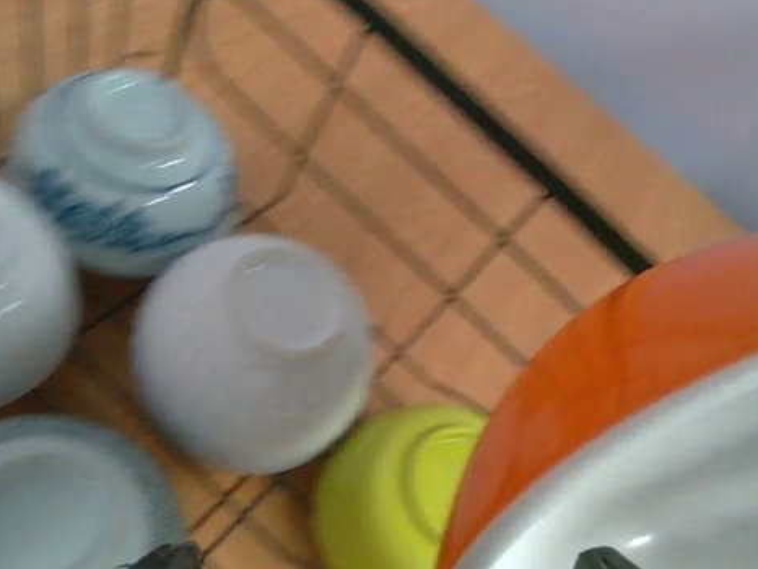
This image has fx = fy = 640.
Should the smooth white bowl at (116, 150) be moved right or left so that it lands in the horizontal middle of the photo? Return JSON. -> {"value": "right"}
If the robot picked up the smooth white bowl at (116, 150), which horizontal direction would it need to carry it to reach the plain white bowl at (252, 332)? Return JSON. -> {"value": "right"}
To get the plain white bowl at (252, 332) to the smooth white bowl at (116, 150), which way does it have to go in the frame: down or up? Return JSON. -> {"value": "up"}
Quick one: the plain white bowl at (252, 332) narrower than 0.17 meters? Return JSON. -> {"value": true}
